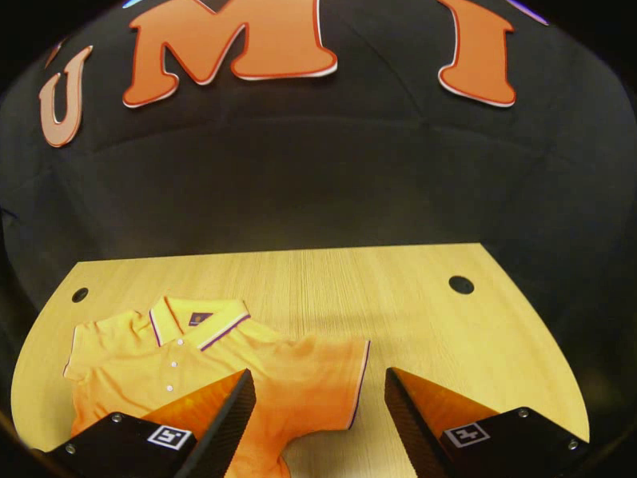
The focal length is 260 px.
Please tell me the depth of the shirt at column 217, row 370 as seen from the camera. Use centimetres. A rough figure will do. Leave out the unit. 29
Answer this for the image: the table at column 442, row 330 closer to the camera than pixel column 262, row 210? yes
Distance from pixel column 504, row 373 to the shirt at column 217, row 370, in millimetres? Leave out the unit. 406
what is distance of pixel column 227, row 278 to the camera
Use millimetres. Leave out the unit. 481
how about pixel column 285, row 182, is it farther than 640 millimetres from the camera no
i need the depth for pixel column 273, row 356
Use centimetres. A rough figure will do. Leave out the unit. 31
